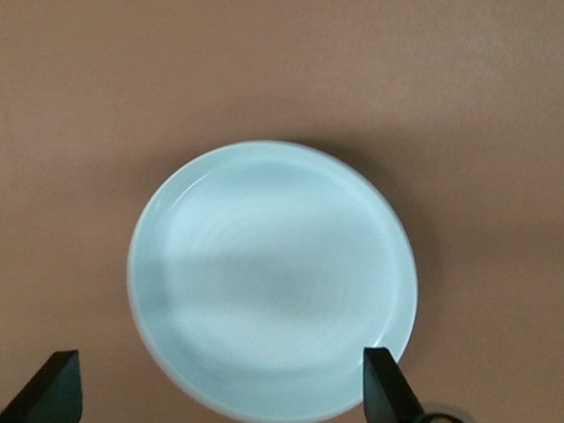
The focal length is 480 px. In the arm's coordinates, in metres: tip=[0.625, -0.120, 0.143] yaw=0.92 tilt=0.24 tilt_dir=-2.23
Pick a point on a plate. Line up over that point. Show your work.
Plate: pixel (273, 268)
Going straight down, the gripper lands at: (292, 246)
Error right in the picture: about -0.013 m
Error up in the picture: about -0.015 m
Picture right, in the arm's axes = (cos(yaw), sin(yaw)) = (cos(0.92), sin(0.92)) = (0.606, 0.796)
Picture up, in the arm's axes = (-sin(yaw), cos(yaw)) = (-0.796, 0.606)
Move = error right * picture right + error up * picture up = -0.013 * (0.606, 0.796) + (-0.015) * (-0.796, 0.606) = (0.004, -0.019) m
Goal = tip + move = (0.625, -0.120) + (0.004, -0.019) = (0.629, -0.139) m
Length of the move = sqrt(0.004^2 + (-0.019)^2) = 0.019 m
Already lined up (within 0.02 m)? 0.019 < 0.02, so yes
